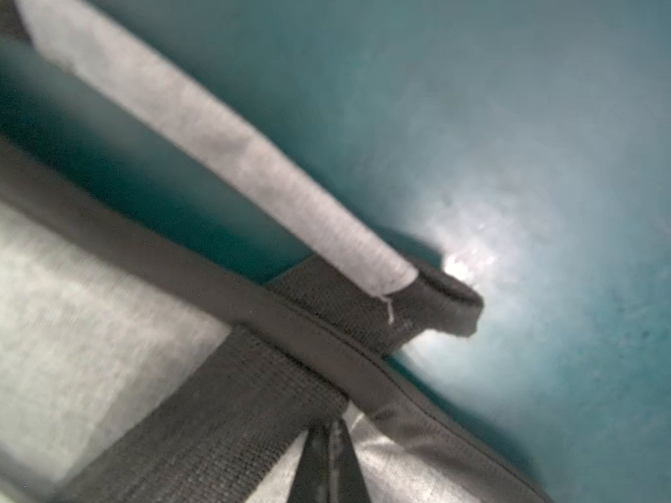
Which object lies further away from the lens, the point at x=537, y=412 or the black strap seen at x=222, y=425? Farther: the point at x=537, y=412
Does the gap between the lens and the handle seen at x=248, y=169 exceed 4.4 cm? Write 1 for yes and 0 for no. 1
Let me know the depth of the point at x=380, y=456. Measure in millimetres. The camera is 102 mm from the point at x=380, y=456.
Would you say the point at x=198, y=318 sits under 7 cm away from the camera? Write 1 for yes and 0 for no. 0
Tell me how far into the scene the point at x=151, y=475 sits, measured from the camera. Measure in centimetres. It's 8.3 cm away.
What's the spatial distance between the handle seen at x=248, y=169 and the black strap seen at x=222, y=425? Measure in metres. Roughly 0.065 m in a straight line.
